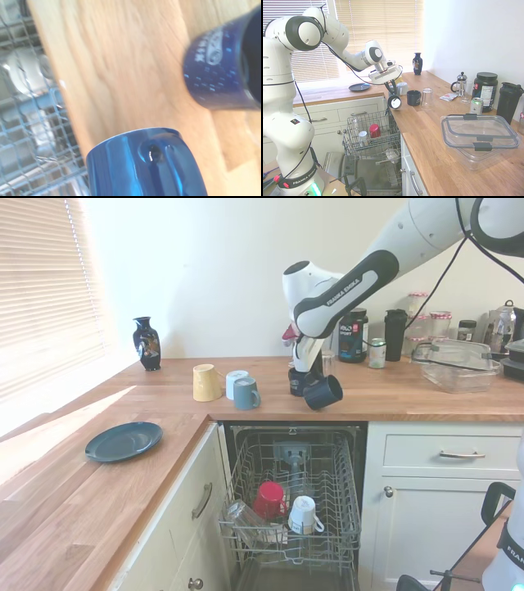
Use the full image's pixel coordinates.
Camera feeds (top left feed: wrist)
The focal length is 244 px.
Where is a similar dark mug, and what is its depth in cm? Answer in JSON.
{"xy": [222, 73], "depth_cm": 21.8}
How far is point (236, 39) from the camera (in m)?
0.203
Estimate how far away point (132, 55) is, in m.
0.258
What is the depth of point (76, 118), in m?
0.235
